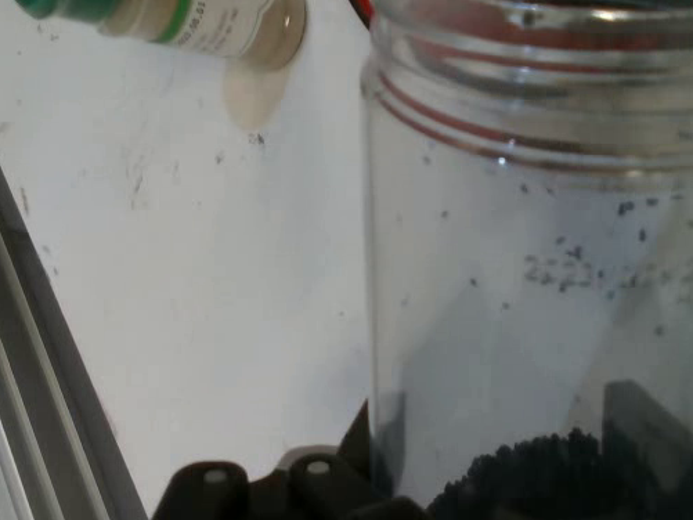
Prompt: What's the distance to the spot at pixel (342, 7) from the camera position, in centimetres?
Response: 32.1

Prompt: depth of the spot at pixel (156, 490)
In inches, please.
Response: 16.4

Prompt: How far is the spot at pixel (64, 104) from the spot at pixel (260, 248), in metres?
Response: 0.191

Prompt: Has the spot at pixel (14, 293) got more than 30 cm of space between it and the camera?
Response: yep

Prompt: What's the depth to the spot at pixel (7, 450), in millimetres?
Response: 560

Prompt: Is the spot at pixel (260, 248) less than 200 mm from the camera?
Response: nope

